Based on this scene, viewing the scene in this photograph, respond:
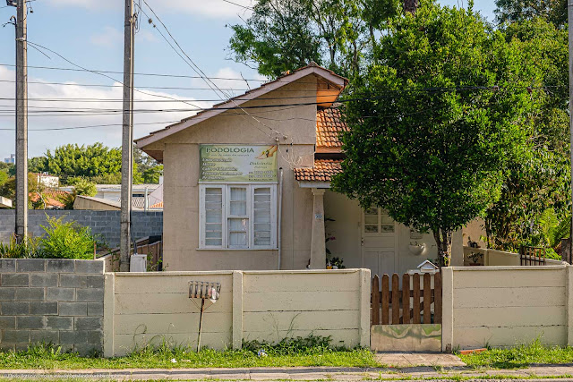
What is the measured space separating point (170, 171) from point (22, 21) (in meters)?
4.61

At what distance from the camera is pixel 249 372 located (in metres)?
8.04

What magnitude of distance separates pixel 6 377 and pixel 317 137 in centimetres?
974

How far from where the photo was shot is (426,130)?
1170 centimetres

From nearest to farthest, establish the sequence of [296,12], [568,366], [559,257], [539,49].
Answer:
1. [568,366]
2. [559,257]
3. [539,49]
4. [296,12]

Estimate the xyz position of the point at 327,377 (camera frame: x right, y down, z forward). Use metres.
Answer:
(0.54, 2.45, 7.79)

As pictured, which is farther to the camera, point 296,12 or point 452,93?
point 296,12

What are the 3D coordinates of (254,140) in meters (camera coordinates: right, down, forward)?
(-0.77, -1.24, 14.42)

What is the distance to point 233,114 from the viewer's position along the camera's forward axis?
14.4 m

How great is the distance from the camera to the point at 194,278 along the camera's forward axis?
8.77 m

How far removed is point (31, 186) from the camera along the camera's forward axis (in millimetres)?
41625

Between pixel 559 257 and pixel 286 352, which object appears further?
pixel 559 257

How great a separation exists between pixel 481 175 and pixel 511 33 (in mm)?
13649

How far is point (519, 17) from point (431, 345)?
902 inches

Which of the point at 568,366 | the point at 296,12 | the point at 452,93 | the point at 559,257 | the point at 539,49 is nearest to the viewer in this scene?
the point at 568,366

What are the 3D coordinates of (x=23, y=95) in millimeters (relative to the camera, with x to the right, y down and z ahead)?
(-5617, -2048, 12656)

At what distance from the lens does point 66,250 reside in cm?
880

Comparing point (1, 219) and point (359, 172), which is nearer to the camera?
point (359, 172)

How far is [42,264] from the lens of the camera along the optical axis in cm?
866

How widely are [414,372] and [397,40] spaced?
6787 millimetres

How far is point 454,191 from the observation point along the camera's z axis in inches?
447

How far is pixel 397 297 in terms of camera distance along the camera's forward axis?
9.07 metres

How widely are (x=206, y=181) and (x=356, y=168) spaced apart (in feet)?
13.3
